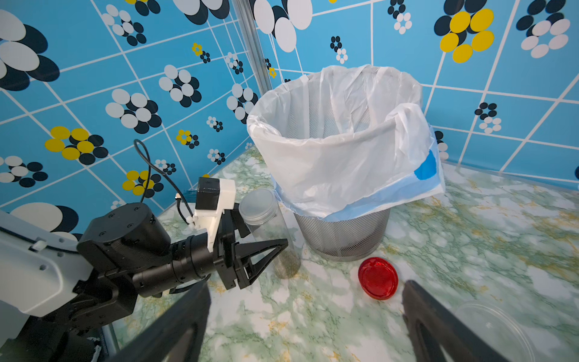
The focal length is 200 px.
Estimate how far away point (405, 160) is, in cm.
20.4
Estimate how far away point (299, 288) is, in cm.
37.3
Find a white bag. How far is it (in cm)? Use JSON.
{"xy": [314, 147], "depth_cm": 21.1}
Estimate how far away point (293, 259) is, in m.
0.375
